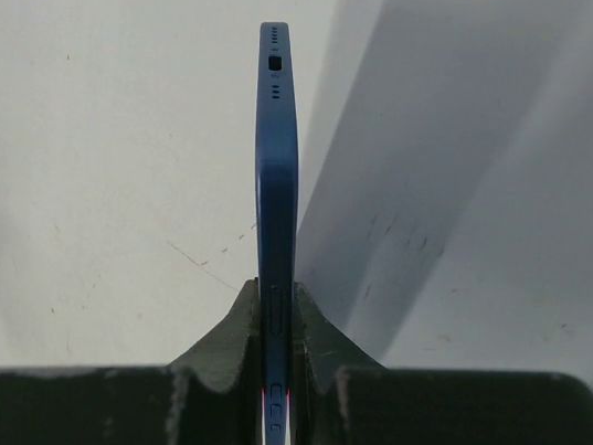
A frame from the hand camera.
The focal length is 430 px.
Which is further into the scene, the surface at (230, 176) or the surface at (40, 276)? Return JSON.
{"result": "surface at (40, 276)"}
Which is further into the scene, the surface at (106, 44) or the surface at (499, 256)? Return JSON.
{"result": "surface at (106, 44)"}
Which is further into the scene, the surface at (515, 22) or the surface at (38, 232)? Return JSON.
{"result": "surface at (38, 232)"}
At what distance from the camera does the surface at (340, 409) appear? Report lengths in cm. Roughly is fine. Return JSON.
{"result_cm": 3}
